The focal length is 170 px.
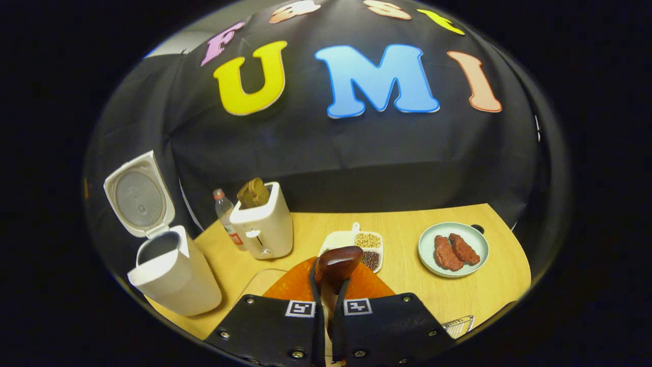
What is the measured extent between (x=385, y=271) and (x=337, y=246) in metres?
0.146

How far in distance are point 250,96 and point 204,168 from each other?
1.450 ft

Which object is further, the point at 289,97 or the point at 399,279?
the point at 289,97

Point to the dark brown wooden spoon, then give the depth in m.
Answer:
(336, 265), 0.088 m

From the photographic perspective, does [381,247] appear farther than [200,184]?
No

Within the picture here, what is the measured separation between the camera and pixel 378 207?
0.514 metres

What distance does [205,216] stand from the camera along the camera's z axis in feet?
2.322

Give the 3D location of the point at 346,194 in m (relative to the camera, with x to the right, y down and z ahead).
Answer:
(0.063, 0.028, 0.522)

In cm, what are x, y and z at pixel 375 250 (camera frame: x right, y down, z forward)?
(11.8, 17.6, 36.4)

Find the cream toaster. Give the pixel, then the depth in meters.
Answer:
(262, 224), 0.347 meters

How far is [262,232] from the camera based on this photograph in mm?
352

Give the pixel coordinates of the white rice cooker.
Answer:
[170, 272]

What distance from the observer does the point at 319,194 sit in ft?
1.791

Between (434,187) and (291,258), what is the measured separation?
48.9 cm

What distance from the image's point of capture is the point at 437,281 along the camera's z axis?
23.0 cm

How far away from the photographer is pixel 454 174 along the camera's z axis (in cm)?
40.5

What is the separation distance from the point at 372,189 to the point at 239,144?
498 millimetres

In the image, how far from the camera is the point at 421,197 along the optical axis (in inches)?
18.24

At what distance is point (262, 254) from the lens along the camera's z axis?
377 millimetres

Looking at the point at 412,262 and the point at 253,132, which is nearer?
the point at 412,262
